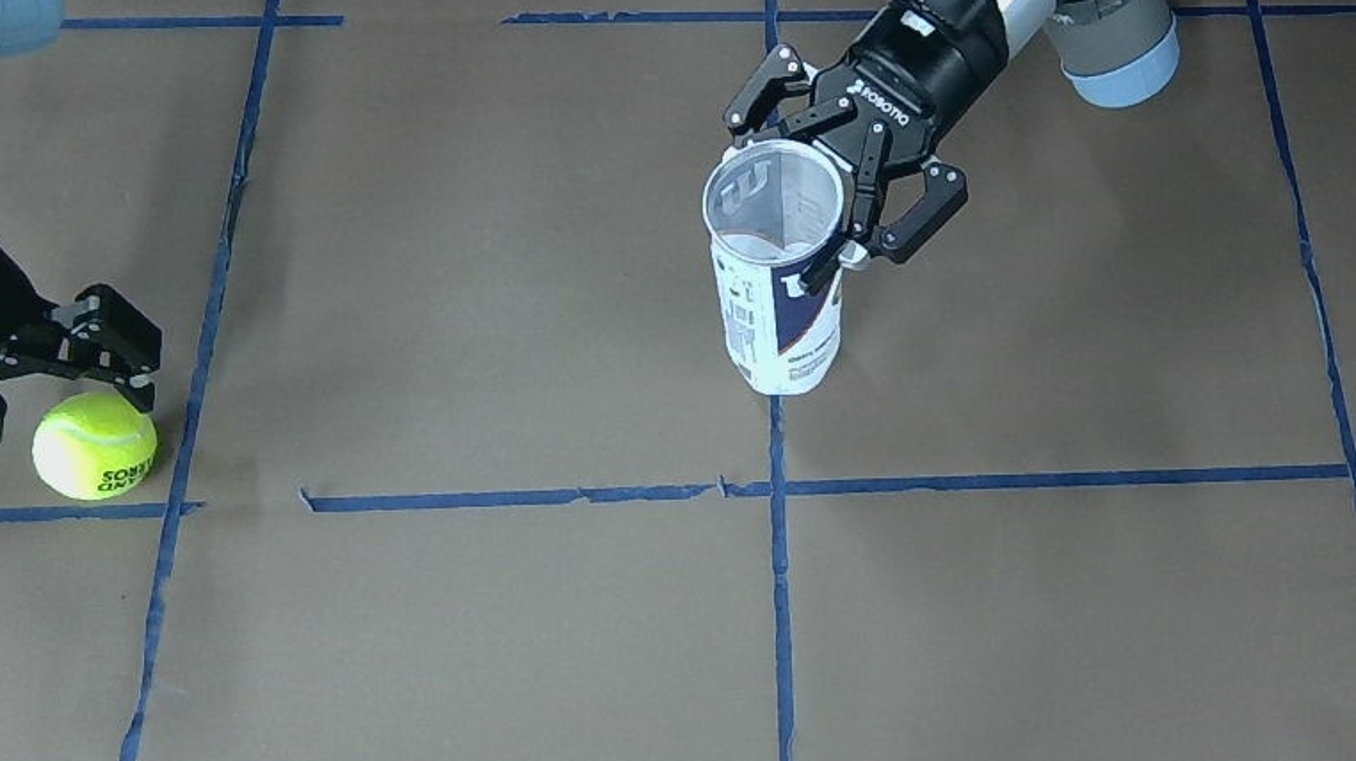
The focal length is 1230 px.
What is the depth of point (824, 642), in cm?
79.2
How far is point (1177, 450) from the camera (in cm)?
85.3
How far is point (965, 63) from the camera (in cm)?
67.8
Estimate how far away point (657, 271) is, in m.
0.899
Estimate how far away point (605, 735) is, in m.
0.767
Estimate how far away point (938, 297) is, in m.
0.897
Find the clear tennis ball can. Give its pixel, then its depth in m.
(773, 205), 0.739 m
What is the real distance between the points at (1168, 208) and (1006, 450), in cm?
23.9
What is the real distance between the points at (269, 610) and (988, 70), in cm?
56.2
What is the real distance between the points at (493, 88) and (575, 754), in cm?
50.6
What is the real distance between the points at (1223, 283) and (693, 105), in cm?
42.8
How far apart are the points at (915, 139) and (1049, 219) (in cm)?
27.1
